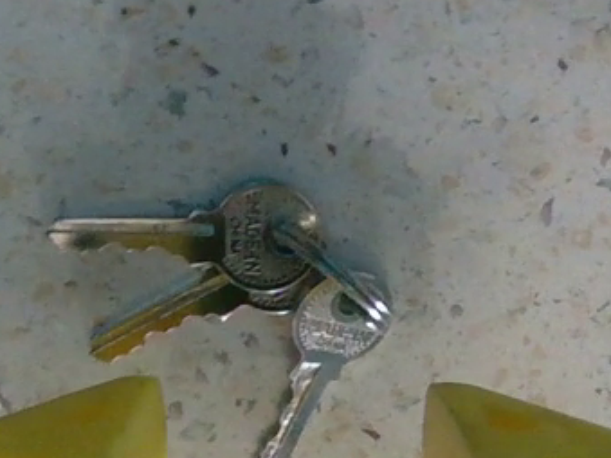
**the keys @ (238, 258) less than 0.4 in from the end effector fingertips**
No

